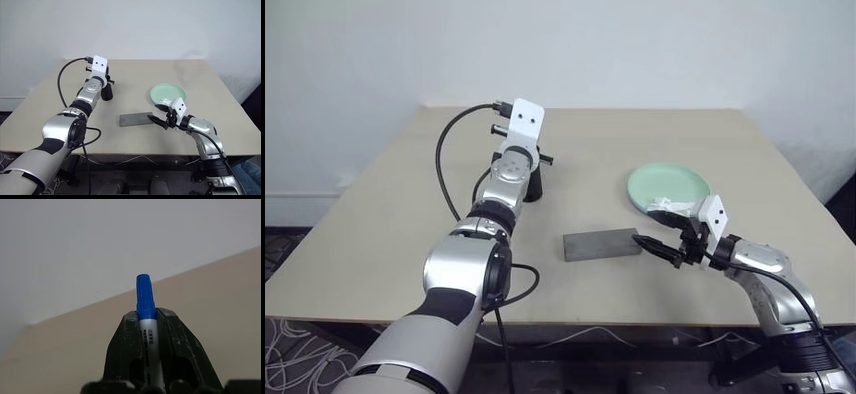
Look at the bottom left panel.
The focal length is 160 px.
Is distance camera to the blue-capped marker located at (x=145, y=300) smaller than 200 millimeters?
Yes.
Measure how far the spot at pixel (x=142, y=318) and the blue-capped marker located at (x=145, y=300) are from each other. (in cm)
That's roughly 1.3 centimeters.
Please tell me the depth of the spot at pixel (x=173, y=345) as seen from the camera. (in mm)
63 millimeters or so.
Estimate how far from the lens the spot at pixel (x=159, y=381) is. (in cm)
The camera is 7.8 centimeters from the spot at pixel (x=159, y=381).
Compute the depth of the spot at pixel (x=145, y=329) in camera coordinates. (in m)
Around 0.087 meters.
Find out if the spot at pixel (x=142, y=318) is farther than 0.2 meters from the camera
No.
